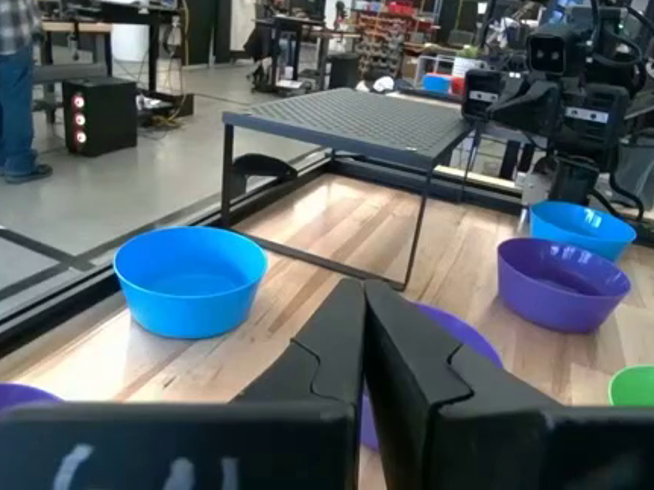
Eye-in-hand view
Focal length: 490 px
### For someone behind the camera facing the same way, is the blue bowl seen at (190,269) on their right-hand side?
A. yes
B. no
B.

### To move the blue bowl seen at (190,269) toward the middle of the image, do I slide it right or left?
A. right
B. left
A.

